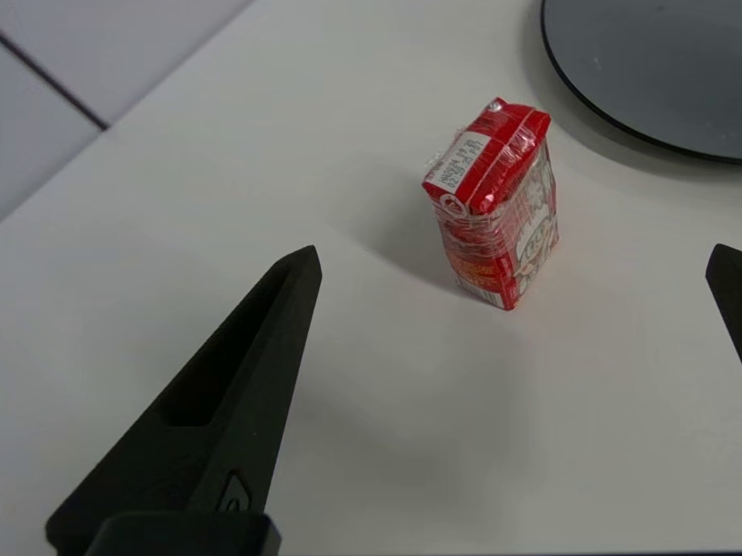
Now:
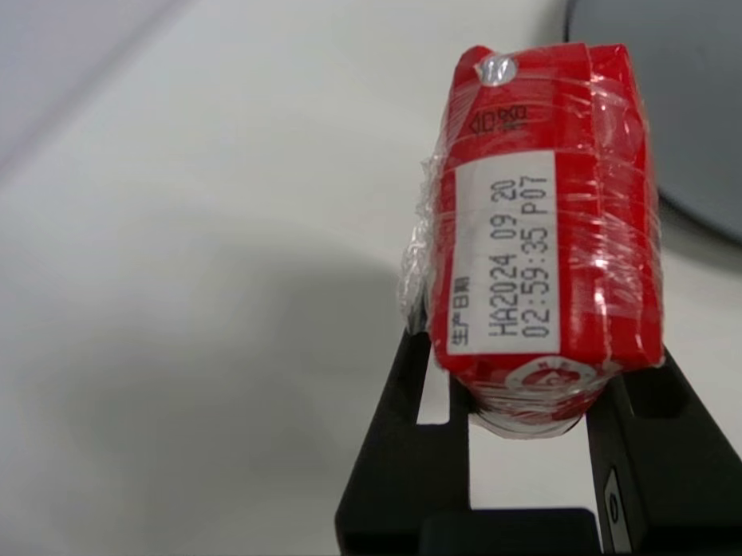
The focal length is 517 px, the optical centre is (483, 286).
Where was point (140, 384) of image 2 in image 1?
[210, 212]
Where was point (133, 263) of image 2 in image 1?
[215, 135]
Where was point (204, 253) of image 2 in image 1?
[264, 130]
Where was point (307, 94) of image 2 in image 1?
[354, 22]
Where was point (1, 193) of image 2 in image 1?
[135, 86]
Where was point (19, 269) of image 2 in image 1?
[141, 137]
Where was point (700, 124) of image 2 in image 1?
[661, 43]
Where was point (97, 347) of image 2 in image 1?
[185, 188]
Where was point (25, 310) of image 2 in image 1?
[142, 163]
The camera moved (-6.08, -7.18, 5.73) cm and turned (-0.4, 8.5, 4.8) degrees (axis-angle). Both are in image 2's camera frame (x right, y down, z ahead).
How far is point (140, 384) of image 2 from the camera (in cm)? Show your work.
Same point in image 1: (210, 212)
Lens distortion: small
With the camera's turn undone = (210, 212) rotated by (0.4, -8.5, -4.8) degrees = (96, 230)
Shift in y = 230 - 384 = -154 px
Pixels from centre = 230 - 286 = -56 px
Depth = (focal length × move down - pixels from centre × move ahead) / shift = (517 × (-7.18) - (-56) × 5.73) / (-154) = (-3712.06 - (-320.88)) / (-154) = -3391.18 / (-154) = 22.0 cm
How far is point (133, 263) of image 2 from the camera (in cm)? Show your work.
Same point in image 1: (215, 135)
Lens distortion: small
With the camera's turn undone = (215, 135) rotated by (0.4, -8.5, -4.8) degrees = (94, 145)
Shift in y = 145 - 263 = -118 px
Pixels from centre = 145 - 286 = -141 px
Depth = (focal length × move down - pixels from centre × move ahead) / shift = (517 × (-7.18) - (-141) × 5.73) / (-118) = (-3712.06 - (-807.93)) / (-118) = -2904.13 / (-118) = 24.6 cm
